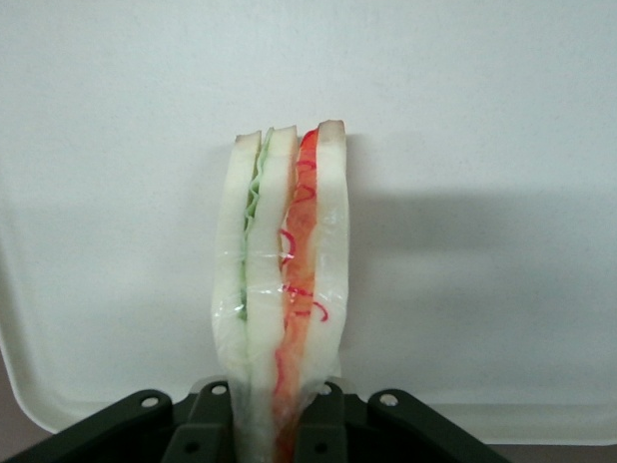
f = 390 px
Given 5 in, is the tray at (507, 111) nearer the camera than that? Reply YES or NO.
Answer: NO.
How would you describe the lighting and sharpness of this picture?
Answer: Dim, soft lighting; slightly grainy and soft
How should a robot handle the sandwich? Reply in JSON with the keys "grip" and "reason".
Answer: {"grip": "gentle, with light even pressure", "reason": "the bread is soft and could be crushed, squeezing out the filling"}
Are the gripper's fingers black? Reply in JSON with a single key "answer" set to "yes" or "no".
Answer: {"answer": "yes"}
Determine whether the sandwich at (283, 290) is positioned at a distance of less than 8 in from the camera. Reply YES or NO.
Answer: YES.
